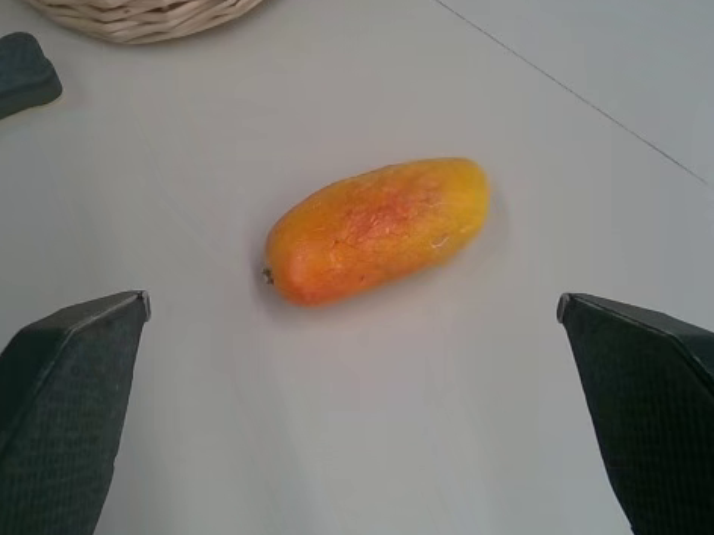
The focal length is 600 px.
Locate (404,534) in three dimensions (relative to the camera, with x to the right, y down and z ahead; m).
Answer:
(0.018, 0.102, 0.229)

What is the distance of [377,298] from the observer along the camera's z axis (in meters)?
0.27

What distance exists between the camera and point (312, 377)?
0.823ft

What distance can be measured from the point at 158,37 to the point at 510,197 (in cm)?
20.3

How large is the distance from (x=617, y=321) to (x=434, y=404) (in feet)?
0.56

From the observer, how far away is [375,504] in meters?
0.23

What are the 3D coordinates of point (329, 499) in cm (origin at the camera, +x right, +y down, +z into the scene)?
(-1.1, 9.0, 23.1)

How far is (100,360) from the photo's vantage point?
0.261 feet

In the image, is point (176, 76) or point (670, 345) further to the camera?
point (176, 76)

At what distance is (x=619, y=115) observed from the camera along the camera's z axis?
1.144 feet

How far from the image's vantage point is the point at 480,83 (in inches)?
13.51

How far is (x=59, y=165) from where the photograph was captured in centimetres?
27.8

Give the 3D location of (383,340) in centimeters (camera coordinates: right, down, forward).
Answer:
(1.1, 3.2, 26.2)

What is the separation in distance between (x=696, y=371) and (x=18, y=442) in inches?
2.97

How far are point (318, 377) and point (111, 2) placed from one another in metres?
0.21

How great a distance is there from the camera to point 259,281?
0.27 meters

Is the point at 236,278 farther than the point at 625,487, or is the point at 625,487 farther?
the point at 236,278

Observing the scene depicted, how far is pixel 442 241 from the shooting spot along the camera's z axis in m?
0.25

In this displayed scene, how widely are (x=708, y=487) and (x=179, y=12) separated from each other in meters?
0.31

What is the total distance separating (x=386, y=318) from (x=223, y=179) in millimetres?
104

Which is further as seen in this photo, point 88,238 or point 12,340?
point 88,238
